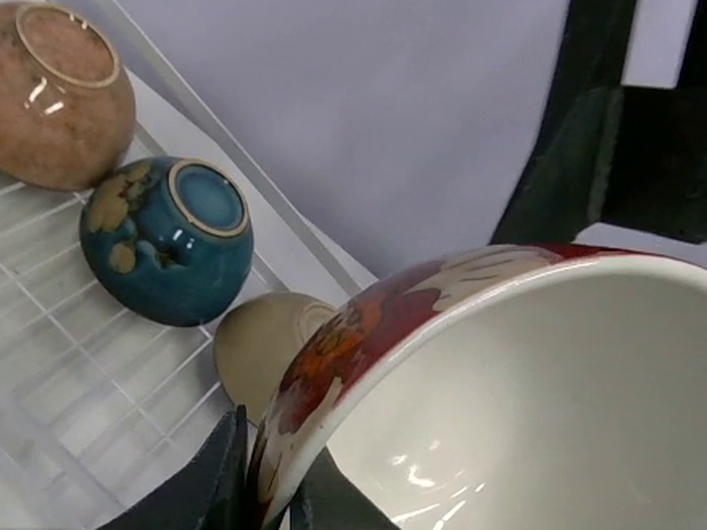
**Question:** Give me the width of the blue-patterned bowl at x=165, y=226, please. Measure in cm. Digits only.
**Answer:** 11.2

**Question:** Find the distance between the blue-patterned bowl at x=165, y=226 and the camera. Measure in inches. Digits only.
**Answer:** 15.3

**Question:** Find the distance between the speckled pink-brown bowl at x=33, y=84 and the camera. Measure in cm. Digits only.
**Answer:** 37.2

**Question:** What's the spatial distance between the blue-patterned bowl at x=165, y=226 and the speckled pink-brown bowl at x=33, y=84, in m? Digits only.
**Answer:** 0.112

